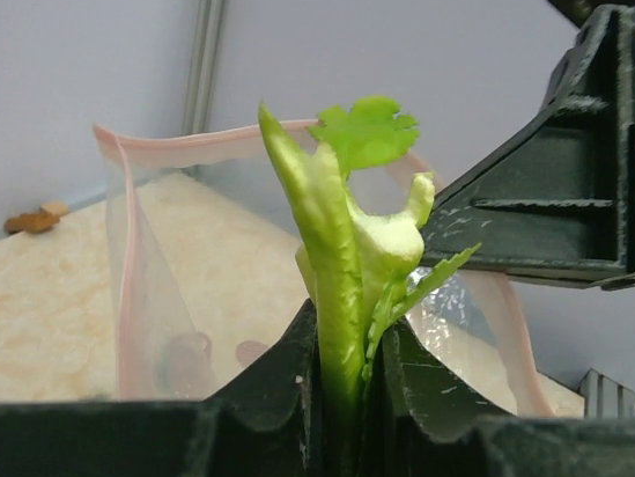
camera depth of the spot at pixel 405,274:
11.0 centimetres
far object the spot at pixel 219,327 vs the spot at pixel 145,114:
the spot at pixel 145,114
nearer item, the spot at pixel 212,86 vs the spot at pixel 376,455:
the spot at pixel 376,455
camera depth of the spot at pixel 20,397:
45.4 centimetres
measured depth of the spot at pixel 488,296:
19.2 centimetres
